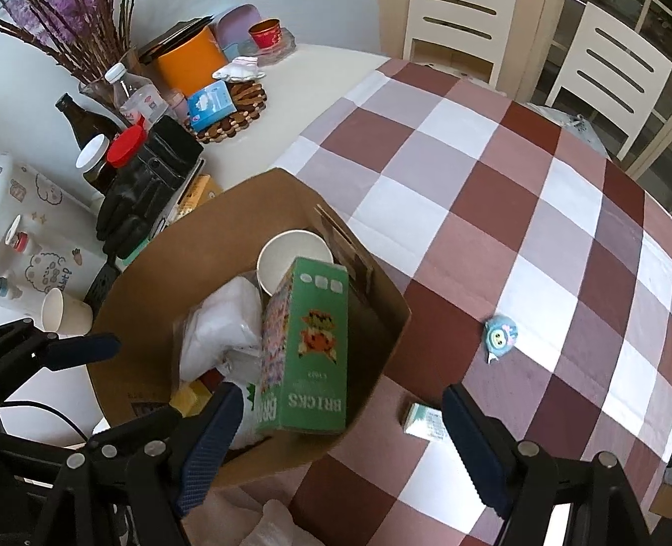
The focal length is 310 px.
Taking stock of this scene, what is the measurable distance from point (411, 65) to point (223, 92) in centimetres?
35.2

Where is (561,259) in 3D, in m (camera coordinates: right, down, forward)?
(0.285, -0.025, 0.313)

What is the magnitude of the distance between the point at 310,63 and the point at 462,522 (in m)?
0.782

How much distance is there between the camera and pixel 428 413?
25.4cm

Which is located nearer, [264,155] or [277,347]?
[277,347]

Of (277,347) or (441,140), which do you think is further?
(441,140)

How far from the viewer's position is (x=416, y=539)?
230 mm

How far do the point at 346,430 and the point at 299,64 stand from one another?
0.648 metres

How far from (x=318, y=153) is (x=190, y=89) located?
0.336 metres

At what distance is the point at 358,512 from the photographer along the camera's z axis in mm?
254

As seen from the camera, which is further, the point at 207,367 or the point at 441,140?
the point at 441,140

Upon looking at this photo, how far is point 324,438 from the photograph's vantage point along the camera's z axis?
16.9 centimetres

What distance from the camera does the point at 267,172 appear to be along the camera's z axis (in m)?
0.216

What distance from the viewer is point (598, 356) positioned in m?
0.260

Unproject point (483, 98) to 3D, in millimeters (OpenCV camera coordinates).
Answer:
(252, -312, 429)

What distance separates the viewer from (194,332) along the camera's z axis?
0.764 feet

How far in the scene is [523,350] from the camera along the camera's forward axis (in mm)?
288
